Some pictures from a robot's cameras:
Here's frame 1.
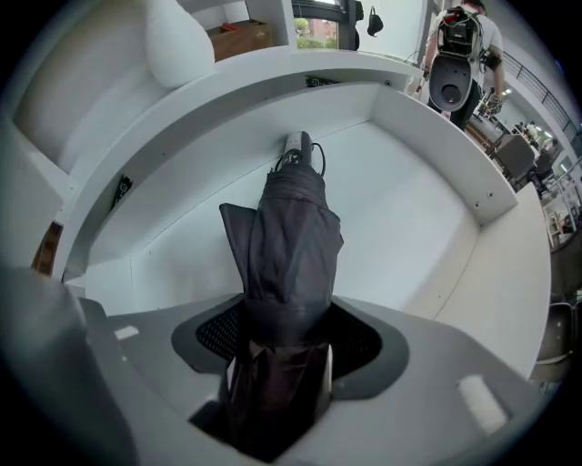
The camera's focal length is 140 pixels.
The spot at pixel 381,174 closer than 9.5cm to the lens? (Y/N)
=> N.
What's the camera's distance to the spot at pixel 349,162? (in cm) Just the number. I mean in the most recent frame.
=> 21.4
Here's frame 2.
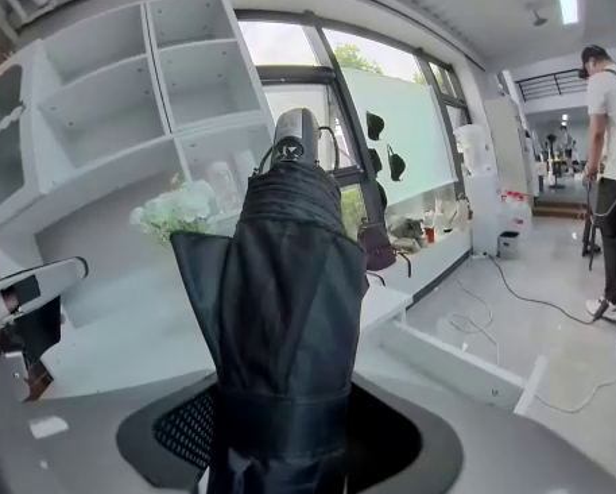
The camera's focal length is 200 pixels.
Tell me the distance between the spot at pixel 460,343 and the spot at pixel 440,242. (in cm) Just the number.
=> 82.9
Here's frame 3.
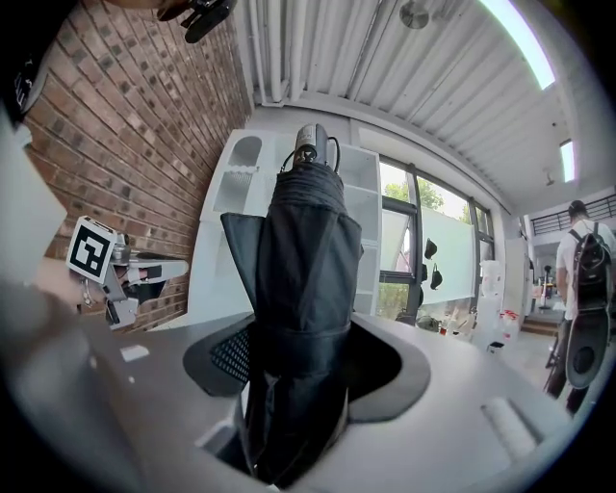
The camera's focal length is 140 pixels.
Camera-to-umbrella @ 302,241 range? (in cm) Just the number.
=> 7.8
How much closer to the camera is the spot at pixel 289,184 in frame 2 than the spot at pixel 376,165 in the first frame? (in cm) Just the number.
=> 11.3
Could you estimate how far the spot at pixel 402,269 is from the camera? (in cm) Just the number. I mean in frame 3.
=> 140.0
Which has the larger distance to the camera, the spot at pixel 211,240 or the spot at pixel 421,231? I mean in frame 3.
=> spot at pixel 421,231
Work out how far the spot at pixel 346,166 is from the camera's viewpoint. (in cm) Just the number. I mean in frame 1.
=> 21.2
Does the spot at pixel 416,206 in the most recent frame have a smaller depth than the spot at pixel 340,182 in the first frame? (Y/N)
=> N.
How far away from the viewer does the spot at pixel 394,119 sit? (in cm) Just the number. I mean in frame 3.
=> 117.1
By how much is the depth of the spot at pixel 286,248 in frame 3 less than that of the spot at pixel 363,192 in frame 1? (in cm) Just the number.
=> 11.5
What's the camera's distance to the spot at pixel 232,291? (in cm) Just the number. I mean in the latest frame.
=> 86.5
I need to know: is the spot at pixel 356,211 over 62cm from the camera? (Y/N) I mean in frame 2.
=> Y.
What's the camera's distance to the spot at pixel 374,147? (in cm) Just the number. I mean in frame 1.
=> 22.1
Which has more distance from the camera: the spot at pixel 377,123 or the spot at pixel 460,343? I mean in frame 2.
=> spot at pixel 377,123
